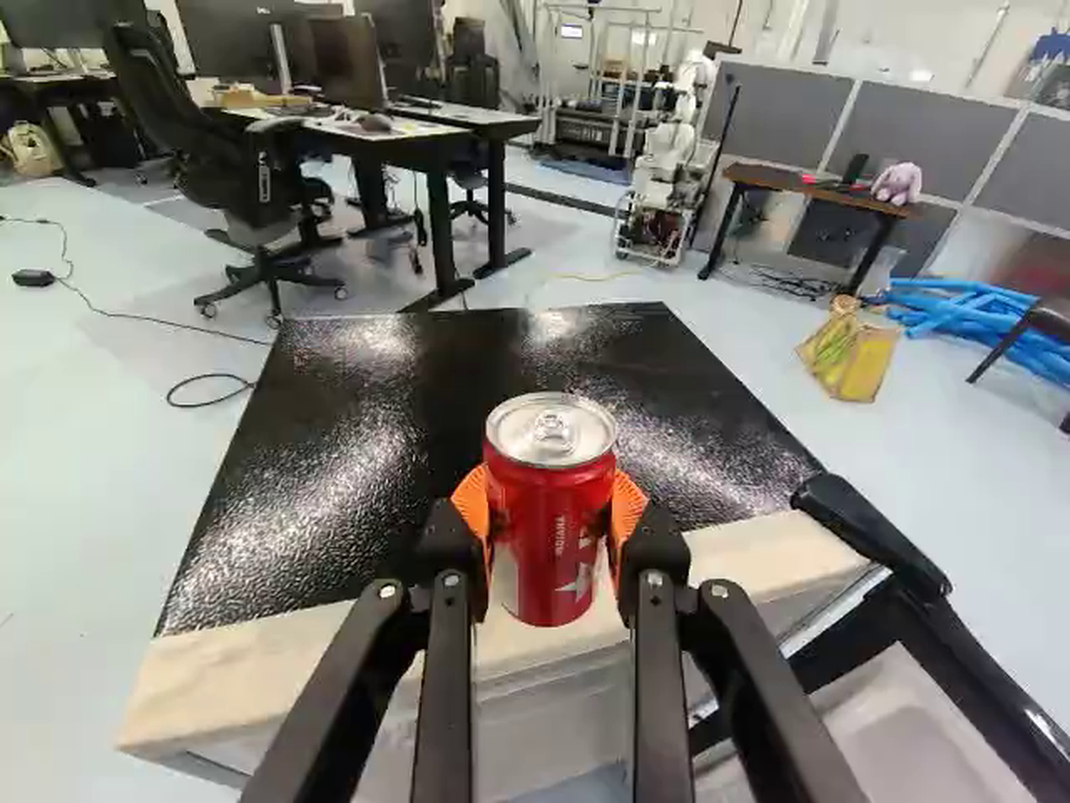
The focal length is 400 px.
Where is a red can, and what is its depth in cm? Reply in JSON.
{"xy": [552, 544], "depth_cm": 17.5}
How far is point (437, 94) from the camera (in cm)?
211.9
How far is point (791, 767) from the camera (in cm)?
8.0
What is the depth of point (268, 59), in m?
1.904
